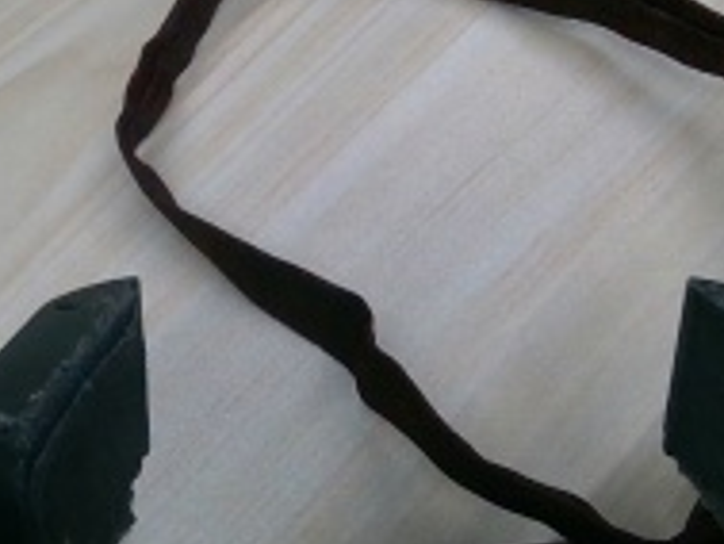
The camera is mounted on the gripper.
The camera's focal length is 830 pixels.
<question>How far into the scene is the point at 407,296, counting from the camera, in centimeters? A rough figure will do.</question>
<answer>I'd say 16 cm.</answer>
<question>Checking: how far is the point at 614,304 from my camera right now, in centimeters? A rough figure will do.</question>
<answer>I'd estimate 15 cm.</answer>
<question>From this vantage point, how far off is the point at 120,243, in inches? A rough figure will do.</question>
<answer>Somewhere near 7 in.</answer>
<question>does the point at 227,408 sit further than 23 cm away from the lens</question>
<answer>No</answer>
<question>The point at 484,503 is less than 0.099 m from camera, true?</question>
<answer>No</answer>
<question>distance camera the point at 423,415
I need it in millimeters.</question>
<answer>Approximately 144 mm.</answer>
